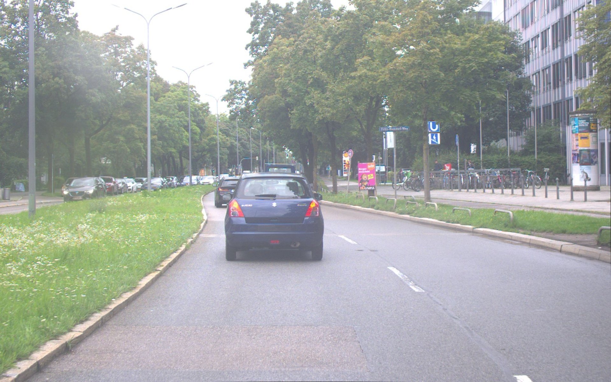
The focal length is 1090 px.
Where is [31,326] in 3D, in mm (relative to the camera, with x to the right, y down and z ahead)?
(-2257, 1145, 9028)

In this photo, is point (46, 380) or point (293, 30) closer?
point (46, 380)

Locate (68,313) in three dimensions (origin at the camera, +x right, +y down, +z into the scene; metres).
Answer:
(-2.19, 1.17, 10.14)

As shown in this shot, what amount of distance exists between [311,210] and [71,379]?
9.83 metres

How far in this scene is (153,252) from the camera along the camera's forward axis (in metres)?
16.8

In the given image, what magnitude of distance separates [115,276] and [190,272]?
10.4ft

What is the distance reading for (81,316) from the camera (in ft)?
34.0

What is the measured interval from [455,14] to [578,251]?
70.7ft

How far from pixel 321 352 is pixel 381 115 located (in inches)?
1604

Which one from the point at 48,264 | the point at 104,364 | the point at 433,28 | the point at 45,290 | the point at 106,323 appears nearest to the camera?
the point at 104,364

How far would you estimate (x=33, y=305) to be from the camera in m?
10.7

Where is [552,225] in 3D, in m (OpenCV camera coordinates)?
(5.81, 0.90, 25.45)

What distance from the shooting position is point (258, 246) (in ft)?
57.6

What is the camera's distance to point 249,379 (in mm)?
7987

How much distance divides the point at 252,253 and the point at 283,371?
30.9ft

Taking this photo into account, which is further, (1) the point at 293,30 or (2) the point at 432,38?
(1) the point at 293,30

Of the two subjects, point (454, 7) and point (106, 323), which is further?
point (454, 7)

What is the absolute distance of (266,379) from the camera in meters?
8.08

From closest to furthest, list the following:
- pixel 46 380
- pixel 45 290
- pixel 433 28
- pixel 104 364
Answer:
pixel 46 380 → pixel 104 364 → pixel 45 290 → pixel 433 28

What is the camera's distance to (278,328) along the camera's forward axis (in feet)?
35.8

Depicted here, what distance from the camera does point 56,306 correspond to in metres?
9.79

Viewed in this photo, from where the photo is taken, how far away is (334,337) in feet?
33.9

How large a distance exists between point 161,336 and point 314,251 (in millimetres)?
8124
